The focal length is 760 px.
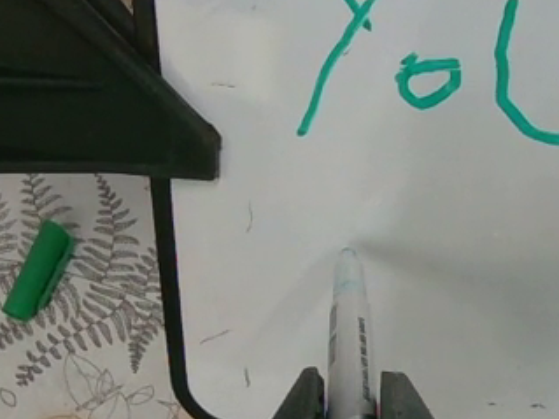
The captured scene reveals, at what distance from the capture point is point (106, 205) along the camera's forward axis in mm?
337

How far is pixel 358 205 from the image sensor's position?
0.216 m

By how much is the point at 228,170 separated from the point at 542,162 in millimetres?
87

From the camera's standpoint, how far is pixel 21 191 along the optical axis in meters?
0.345

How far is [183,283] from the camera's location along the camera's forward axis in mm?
243

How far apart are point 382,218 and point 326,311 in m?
0.037

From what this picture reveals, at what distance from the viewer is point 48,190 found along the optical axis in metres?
0.344

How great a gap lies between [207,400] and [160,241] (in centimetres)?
6.0

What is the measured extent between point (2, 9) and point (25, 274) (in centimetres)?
13.8

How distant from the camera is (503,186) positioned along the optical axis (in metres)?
0.202

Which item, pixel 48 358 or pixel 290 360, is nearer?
pixel 290 360

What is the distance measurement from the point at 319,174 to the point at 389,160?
0.020 metres

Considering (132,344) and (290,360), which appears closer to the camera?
(290,360)

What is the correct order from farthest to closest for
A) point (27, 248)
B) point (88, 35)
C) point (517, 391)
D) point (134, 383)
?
point (27, 248), point (134, 383), point (517, 391), point (88, 35)

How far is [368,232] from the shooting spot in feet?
0.718

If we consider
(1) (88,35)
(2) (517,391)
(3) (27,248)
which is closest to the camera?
(1) (88,35)

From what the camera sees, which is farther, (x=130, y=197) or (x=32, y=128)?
(x=130, y=197)

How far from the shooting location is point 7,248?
332 mm

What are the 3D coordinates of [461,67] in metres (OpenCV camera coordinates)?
(0.046, -0.035, 0.192)

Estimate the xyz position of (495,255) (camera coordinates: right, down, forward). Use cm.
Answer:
(6.2, 1.3, 21.1)

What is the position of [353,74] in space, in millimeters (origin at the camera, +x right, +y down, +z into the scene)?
(20, -34, 200)

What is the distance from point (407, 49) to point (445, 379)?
103 millimetres

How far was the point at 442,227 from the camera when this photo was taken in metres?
0.212
